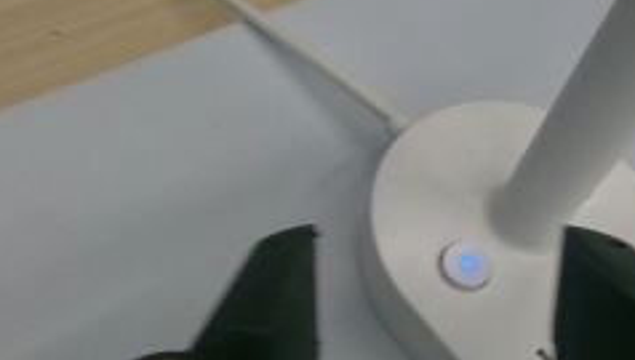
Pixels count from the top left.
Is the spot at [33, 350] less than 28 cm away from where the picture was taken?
yes
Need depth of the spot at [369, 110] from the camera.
24.2 cm
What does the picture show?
A white device with a round base, an upright post, a cord and a glowing blue button stands on a pale surface, with dark gripper fingers in front.
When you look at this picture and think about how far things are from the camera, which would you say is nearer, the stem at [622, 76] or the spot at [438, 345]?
the stem at [622, 76]
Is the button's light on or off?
On
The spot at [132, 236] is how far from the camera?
20.6 cm
